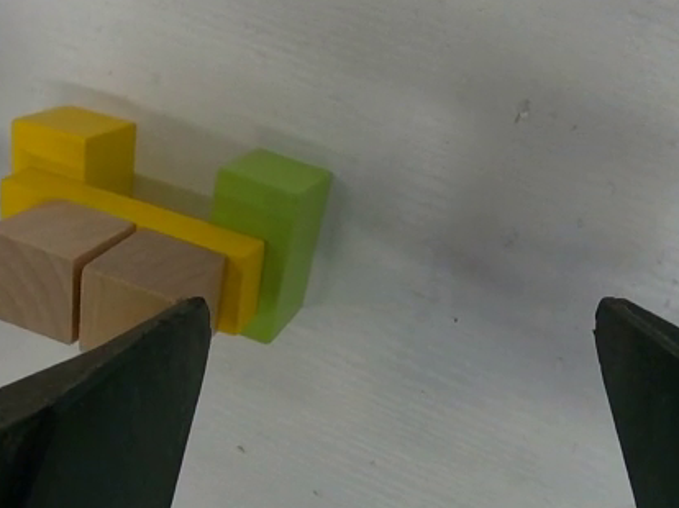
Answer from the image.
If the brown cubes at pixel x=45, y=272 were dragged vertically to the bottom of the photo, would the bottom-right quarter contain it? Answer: No.
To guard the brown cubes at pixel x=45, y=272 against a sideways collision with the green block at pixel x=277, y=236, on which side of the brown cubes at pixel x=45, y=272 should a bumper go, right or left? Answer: Right.
